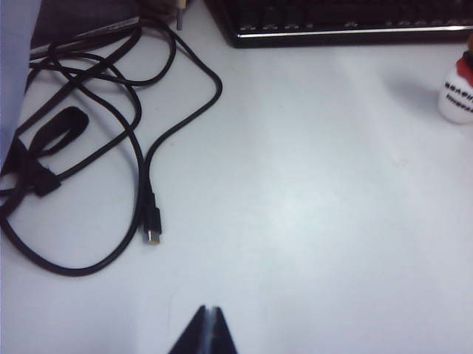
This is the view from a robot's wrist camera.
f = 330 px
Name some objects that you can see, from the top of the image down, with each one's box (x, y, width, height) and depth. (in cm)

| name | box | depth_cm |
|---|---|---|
| black keyboard | [208, 0, 265, 47] | 32.5 |
| black USB cable | [0, 18, 222, 259] | 27.7 |
| white figurine | [438, 35, 35, 89] | 29.3 |

